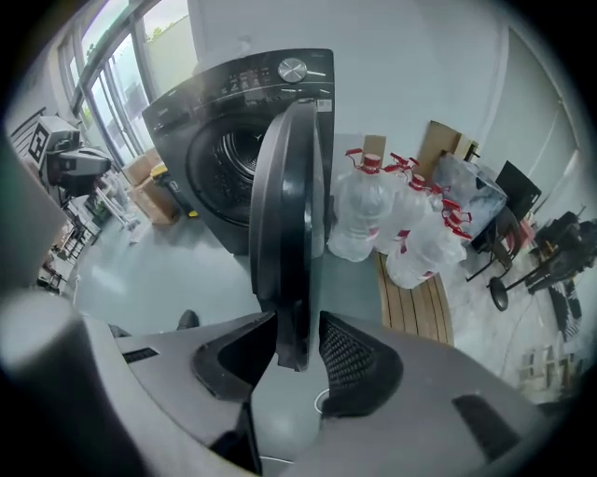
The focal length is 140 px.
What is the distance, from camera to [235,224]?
62.3 centimetres

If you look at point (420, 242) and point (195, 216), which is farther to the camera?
point (195, 216)

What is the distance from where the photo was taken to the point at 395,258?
2.303 feet

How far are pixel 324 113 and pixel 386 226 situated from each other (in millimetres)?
669

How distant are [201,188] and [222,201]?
0.324 feet

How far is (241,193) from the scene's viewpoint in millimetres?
522

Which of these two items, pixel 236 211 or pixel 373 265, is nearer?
pixel 236 211

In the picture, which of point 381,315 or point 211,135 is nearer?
point 211,135

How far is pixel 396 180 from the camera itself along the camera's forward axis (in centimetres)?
54.9

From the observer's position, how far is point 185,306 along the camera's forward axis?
2.218 ft

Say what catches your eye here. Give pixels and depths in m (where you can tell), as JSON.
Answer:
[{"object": "washer", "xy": [234, 120], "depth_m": 0.288}, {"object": "slatted wooden pallet", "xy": [416, 316], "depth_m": 0.622}, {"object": "door", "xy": [284, 214]}]

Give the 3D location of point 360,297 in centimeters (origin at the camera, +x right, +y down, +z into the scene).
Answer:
(33.6, 31.5, 69.7)

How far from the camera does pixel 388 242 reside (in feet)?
2.598

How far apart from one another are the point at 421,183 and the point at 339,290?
0.693m

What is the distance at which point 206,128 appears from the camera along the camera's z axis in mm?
291

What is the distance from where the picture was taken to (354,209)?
53.3 centimetres

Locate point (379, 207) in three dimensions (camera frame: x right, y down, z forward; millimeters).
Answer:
(312, -126, 493)

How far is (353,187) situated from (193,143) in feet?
1.876
